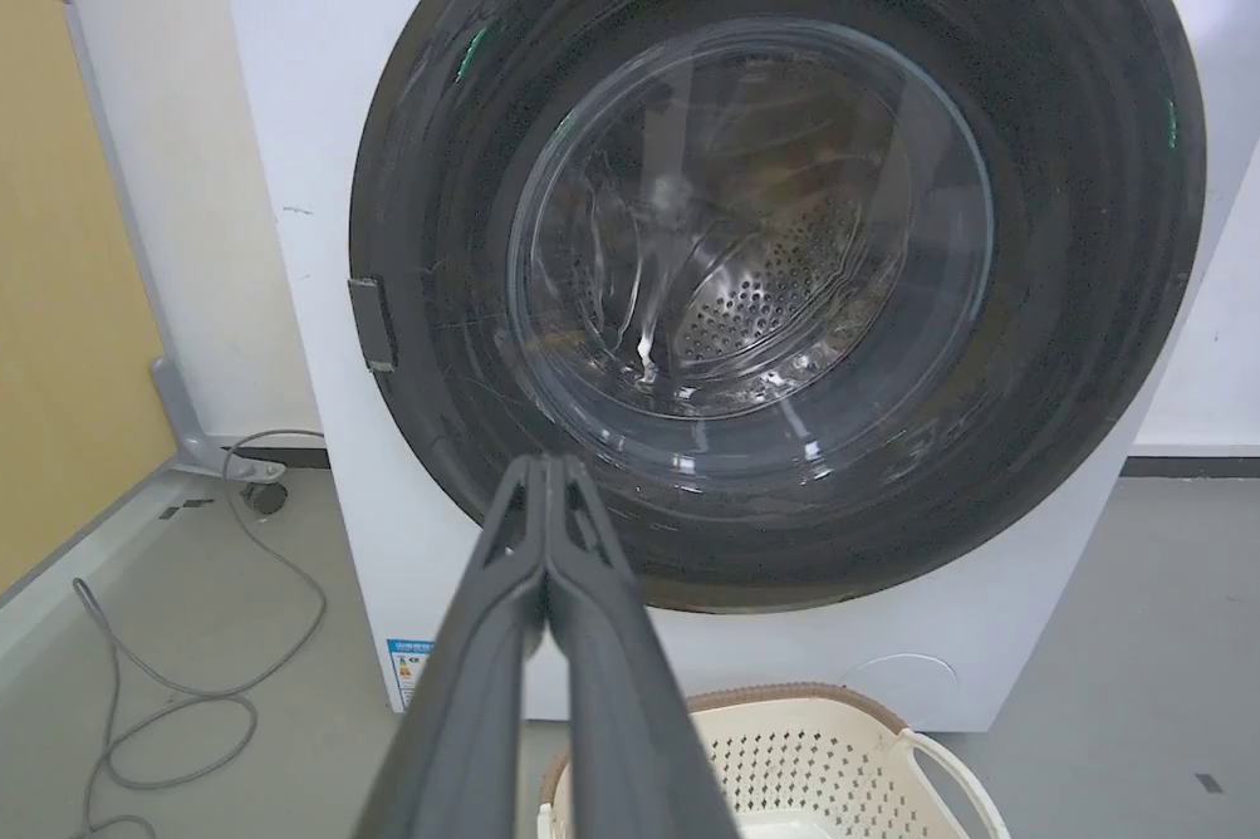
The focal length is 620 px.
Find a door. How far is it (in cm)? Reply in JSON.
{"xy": [1067, 289], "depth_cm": 36.0}
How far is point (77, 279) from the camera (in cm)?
84.0
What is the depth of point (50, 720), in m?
0.694
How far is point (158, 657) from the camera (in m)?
0.773
